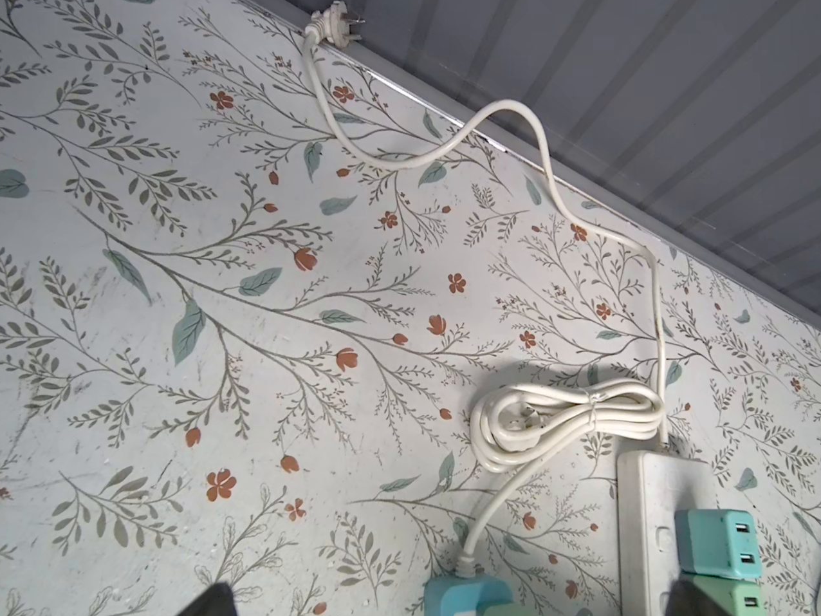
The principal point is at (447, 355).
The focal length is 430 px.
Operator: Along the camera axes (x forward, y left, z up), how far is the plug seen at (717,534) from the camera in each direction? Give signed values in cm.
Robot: (30.0, -18.5, -11.3)
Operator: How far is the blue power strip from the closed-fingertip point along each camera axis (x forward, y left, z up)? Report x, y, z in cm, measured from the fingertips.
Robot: (16.3, -0.1, -8.0)
